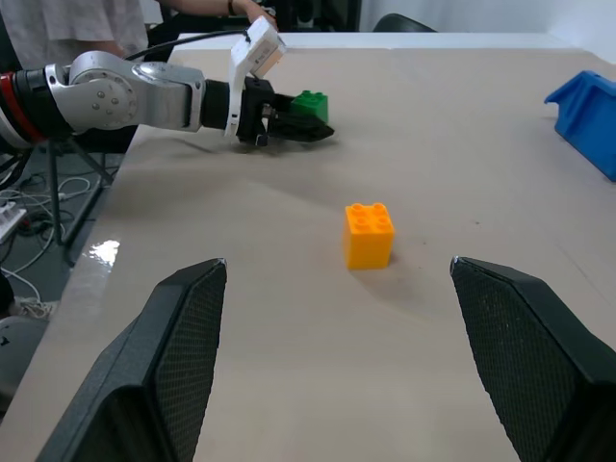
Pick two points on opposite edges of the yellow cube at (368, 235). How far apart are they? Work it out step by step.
True size ≈ 4.3 cm
Edge pixels: (368, 206), (368, 269)
Apparent size = 269 − 206 = 63 px
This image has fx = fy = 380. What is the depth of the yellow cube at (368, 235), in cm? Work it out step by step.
Distance from the camera = focal length × true size / apparent size = 380 × 4.3 / 63 = 25.9 cm
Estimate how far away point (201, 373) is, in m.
0.076
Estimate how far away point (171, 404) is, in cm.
6.2
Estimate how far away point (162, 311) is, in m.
0.068
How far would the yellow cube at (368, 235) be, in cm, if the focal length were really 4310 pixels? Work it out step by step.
Distance from the camera = focal length × true size / apparent size = 4310 × 4.3 / 63 = 294.2 cm
